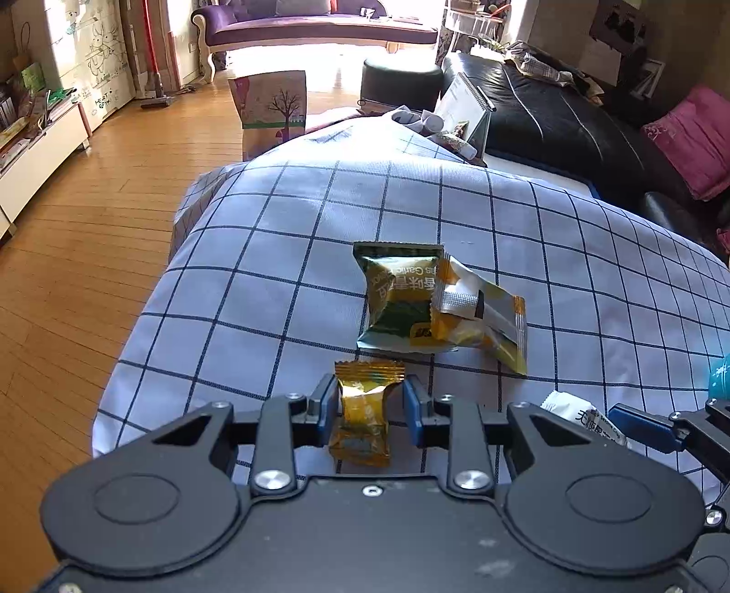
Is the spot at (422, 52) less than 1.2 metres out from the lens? Nope
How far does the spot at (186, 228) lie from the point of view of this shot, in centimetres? 44.0 centimetres
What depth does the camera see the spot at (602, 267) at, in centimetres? 23.0 centimetres
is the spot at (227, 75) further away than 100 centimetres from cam Yep
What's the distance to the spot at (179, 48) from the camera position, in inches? 58.9 inches
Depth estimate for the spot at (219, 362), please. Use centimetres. 16.6 centimetres
